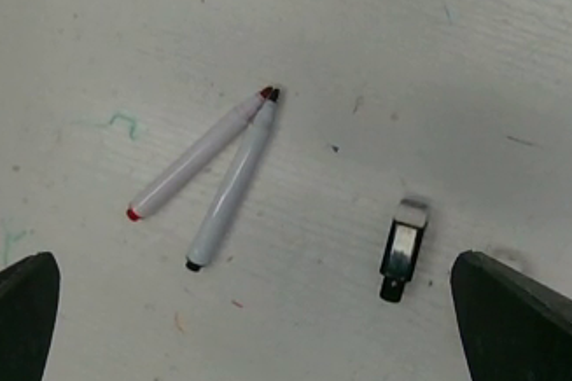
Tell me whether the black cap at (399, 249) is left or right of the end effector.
right
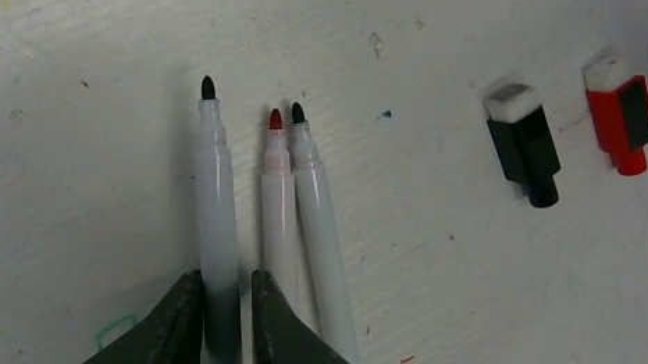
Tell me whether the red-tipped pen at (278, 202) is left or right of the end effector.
right
